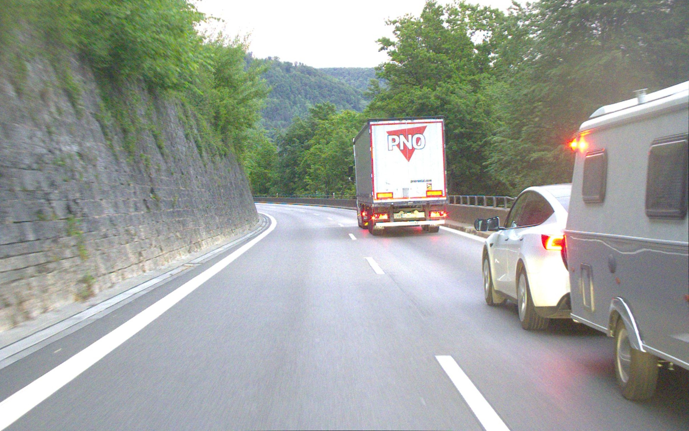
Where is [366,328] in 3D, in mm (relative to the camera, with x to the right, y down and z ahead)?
(279, 1339, 14081)

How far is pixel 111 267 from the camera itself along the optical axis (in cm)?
2046

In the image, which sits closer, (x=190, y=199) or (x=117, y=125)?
(x=117, y=125)

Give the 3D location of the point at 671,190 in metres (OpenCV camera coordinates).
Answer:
(2.07, -0.13, 7.72)

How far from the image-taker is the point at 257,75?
59506 millimetres

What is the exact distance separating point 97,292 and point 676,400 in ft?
39.8

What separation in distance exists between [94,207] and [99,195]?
61cm

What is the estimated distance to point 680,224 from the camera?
7.52m

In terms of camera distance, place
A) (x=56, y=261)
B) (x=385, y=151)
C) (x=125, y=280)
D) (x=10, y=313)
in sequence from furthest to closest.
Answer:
(x=385, y=151) → (x=125, y=280) → (x=56, y=261) → (x=10, y=313)

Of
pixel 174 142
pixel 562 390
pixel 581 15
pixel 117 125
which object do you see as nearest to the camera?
pixel 562 390

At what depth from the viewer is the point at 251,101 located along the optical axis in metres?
60.7

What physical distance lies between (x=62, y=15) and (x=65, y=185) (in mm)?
3783

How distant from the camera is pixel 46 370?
36.0ft

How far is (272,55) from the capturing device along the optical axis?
60.3 metres

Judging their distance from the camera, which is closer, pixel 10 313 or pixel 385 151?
pixel 10 313

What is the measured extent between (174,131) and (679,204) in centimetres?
2885

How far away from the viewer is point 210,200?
1563 inches

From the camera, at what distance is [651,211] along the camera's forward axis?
8153mm

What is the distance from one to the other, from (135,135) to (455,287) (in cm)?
973

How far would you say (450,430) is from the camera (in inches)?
315

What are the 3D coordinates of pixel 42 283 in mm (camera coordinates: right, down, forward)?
(-3840, 923, 15768)

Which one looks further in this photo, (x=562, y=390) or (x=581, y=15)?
(x=581, y=15)

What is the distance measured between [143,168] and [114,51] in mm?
3445
